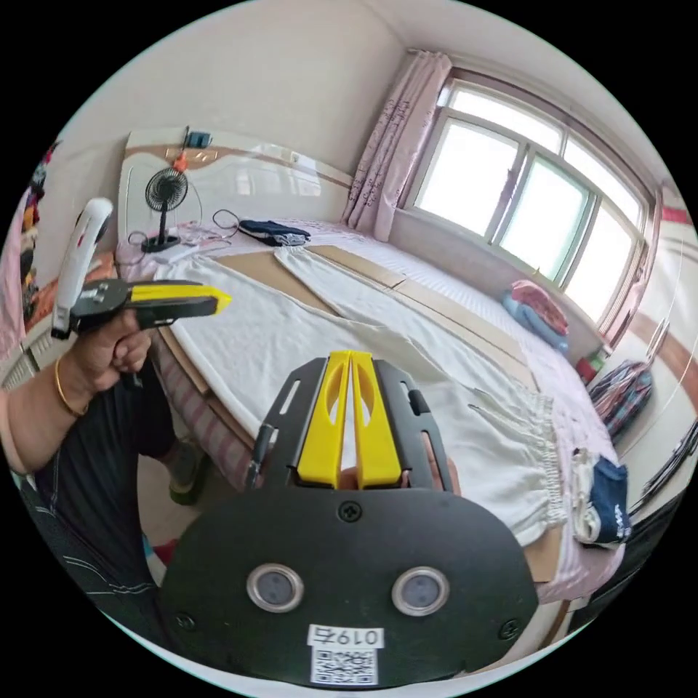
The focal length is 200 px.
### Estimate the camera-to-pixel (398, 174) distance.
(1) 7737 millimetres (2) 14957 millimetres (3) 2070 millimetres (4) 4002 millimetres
(3) 2070 millimetres

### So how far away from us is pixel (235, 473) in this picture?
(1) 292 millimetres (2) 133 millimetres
(1) 292 millimetres

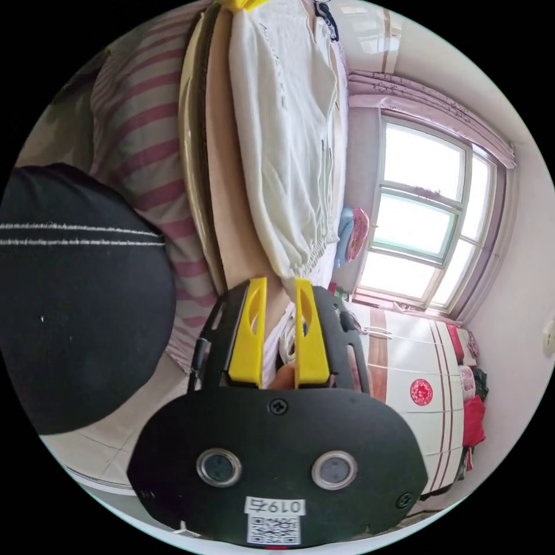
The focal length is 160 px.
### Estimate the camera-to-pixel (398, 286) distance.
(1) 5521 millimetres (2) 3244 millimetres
(2) 3244 millimetres

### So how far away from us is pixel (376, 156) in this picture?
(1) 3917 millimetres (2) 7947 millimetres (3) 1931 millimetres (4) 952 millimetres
(3) 1931 millimetres

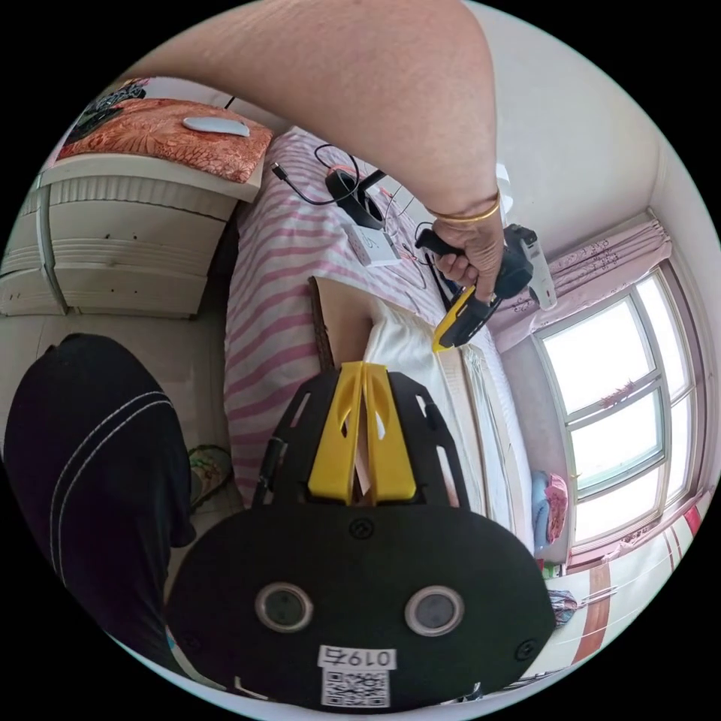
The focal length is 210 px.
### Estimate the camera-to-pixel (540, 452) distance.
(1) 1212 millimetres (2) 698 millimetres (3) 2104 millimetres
(3) 2104 millimetres

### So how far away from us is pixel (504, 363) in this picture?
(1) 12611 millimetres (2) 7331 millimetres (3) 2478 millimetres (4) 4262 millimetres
(3) 2478 millimetres

